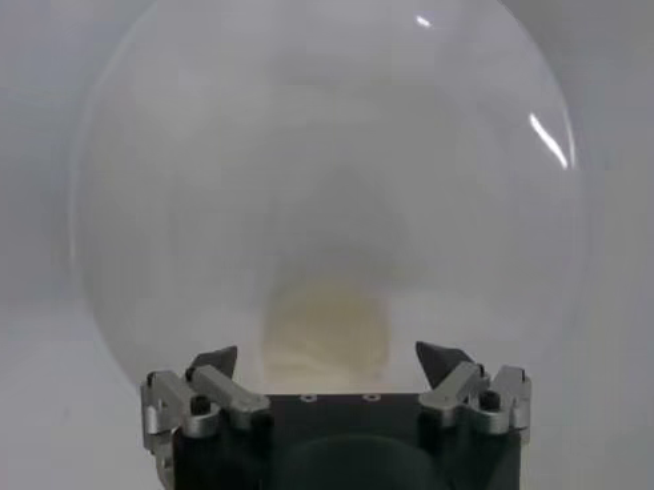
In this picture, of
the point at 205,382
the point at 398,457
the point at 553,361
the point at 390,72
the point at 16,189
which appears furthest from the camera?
the point at 553,361

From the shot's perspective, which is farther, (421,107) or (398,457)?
(421,107)

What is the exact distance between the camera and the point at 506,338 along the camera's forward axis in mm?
315

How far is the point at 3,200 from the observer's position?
23.3 centimetres

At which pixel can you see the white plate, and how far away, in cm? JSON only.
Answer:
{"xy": [175, 173], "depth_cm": 24.6}

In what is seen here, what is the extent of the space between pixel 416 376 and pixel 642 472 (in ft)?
0.815

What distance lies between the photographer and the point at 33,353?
24.3 cm

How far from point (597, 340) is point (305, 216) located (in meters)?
0.257

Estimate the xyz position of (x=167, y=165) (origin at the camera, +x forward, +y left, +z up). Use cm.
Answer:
(24.3, 8.9, 4.4)

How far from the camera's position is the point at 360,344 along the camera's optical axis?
290 mm

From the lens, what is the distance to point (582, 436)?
1.186 ft

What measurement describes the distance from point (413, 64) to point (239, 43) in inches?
4.23

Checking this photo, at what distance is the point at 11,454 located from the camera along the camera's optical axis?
0.243m

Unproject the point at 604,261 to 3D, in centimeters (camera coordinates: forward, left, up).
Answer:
(34.3, -21.1, -1.3)

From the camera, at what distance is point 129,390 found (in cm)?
25.6

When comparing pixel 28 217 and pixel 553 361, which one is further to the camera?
pixel 553 361

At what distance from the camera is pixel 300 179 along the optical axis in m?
0.270

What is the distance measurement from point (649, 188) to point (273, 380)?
0.319 m
